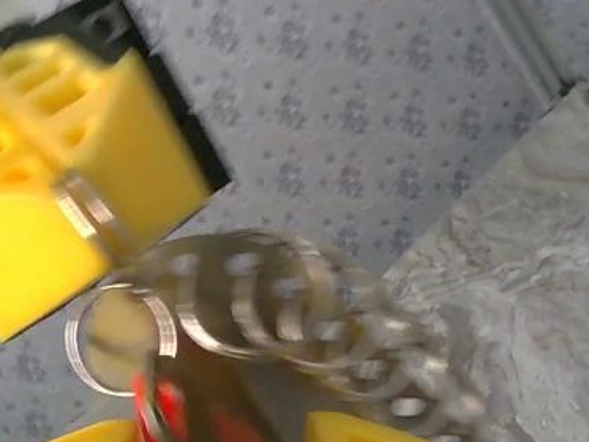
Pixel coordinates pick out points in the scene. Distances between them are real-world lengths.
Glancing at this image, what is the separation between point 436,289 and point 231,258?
2.176 feet

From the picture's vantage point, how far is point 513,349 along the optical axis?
2.050 feet

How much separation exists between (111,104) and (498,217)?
712mm

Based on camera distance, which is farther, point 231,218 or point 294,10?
point 231,218

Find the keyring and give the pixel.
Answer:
[84,212]

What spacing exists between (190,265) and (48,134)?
33mm

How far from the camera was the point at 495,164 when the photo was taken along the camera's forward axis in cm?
90.2

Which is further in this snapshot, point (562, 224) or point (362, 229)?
point (362, 229)

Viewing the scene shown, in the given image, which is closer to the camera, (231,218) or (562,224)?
(562,224)

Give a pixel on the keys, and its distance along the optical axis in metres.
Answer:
(253,297), 0.104 metres

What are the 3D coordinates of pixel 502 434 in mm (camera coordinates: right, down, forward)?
(182, 189, 572)

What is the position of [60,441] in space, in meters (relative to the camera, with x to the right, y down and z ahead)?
(-0.031, 0.029, 0.079)

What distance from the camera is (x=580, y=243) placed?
66.2cm

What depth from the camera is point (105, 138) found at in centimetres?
9.7

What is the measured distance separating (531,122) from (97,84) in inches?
34.94

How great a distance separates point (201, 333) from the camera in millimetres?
102

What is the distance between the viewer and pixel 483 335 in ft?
2.16

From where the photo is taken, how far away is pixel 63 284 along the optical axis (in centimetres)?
9.6

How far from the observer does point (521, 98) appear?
2.927ft
